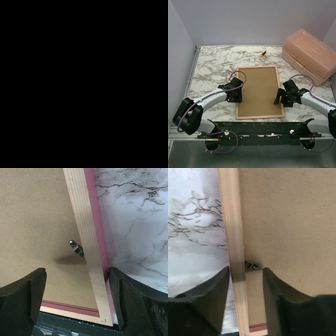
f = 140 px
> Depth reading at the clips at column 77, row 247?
~14.4 cm.
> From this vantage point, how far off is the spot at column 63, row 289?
~19.4 cm.
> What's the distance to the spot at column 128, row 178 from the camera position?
~10.2 cm.
